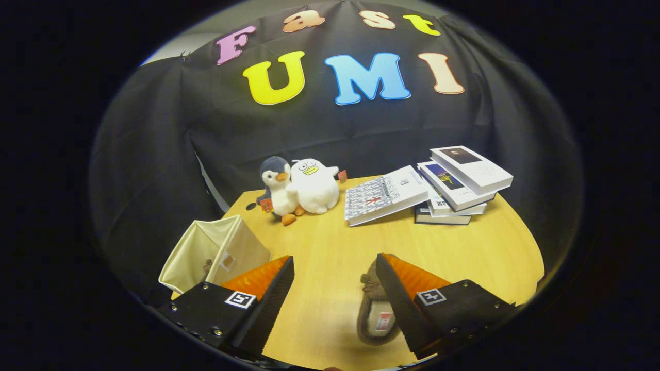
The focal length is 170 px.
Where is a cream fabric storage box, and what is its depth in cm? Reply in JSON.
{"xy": [212, 246], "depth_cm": 37.3}
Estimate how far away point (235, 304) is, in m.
0.057
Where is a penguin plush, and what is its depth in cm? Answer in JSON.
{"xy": [276, 168], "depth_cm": 48.3}
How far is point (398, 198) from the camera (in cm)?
41.4
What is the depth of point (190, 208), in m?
0.730
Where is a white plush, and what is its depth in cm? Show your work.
Pixel: (315, 186)
Opposite edges: (291, 180), (339, 192)
Apparent span = √((339 − 291)² + (192 − 180)²) = 49 px
True span ≈ 15.8 cm
Distance from the camera = focal length × true span ÷ apparent span = 170 × 15.8 ÷ 49 = 54.8 cm
